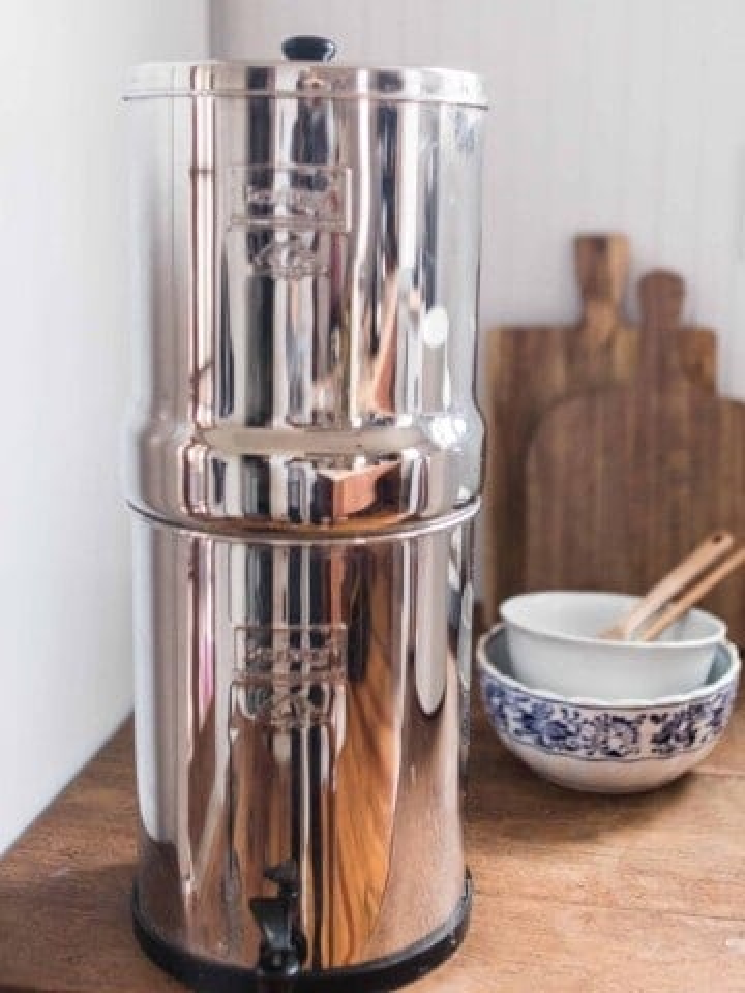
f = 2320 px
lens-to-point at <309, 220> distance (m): 1.33
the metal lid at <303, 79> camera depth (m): 1.32
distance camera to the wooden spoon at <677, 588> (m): 1.82
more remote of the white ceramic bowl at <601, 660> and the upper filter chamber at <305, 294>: white ceramic bowl
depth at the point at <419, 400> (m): 1.39
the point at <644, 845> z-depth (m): 1.62
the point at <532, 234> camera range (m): 1.97
